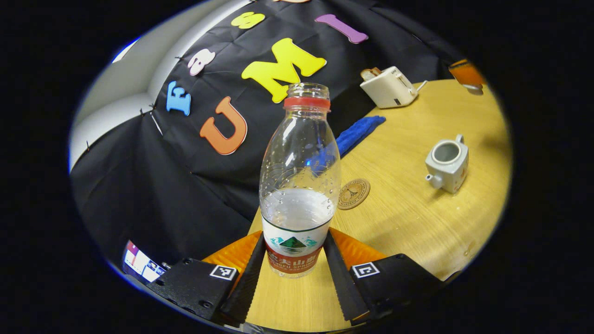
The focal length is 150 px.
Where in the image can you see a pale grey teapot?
(446, 162)

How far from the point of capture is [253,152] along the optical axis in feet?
2.250

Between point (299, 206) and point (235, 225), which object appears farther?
point (235, 225)

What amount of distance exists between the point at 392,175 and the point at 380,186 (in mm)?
37

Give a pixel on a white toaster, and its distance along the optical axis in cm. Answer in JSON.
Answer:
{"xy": [389, 86], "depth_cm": 37.3}

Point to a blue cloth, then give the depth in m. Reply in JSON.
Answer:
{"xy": [357, 132], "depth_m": 0.509}

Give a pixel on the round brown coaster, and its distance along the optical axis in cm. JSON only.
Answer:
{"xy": [353, 194], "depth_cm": 31.3}

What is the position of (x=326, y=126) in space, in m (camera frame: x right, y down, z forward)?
(0.019, -0.032, 0.091)

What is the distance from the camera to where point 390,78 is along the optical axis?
1.116 ft

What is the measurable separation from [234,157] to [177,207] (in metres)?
0.454

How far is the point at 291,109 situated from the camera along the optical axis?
0.089 m

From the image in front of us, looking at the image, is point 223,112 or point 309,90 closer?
point 309,90

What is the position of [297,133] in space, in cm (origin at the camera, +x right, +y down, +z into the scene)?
(0.1, -2.5, 8.8)

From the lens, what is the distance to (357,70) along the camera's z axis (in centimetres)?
49.3

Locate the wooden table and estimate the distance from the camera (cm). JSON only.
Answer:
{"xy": [417, 218], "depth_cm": 15.0}

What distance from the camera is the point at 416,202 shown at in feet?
0.564

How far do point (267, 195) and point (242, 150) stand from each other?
0.652 meters

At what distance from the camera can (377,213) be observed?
0.223 metres

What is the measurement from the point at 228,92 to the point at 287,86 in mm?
296

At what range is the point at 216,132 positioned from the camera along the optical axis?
2.166ft

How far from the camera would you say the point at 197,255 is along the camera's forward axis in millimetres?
509

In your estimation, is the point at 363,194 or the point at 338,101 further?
the point at 338,101
